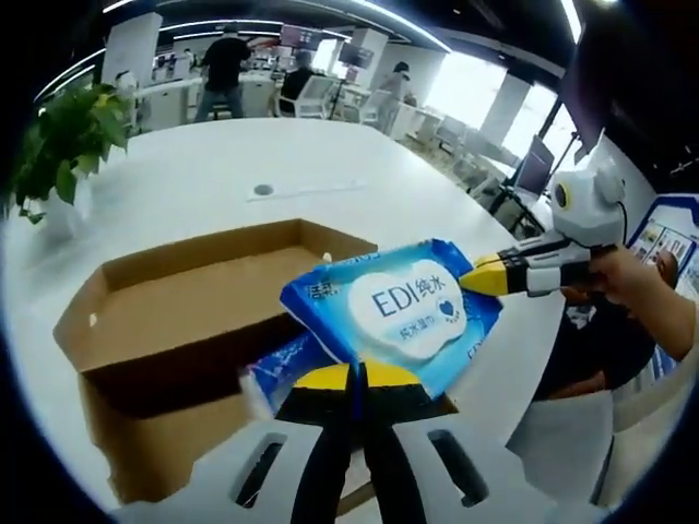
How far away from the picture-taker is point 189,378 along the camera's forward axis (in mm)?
146

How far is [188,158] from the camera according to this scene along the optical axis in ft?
1.415

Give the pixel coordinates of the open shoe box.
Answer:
[186, 317]

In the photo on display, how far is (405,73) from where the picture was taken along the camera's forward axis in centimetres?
250.0

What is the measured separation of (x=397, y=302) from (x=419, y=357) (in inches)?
1.56

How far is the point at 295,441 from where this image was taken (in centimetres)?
5.1

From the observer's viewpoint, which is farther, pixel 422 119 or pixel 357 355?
pixel 422 119

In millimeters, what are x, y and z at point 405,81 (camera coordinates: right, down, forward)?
(682, -2563, 2524)

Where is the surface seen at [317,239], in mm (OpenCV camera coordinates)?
(-51, -26, 286)

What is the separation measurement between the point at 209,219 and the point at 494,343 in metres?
0.519

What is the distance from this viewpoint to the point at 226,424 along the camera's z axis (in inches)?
6.03

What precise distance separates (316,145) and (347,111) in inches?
106.75

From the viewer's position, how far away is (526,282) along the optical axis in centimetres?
15.7

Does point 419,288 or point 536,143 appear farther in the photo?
point 536,143

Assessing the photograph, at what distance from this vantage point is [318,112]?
7.499 ft

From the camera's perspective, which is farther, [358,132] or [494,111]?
[494,111]

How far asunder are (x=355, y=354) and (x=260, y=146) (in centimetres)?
63.6

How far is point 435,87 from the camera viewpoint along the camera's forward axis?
3998mm
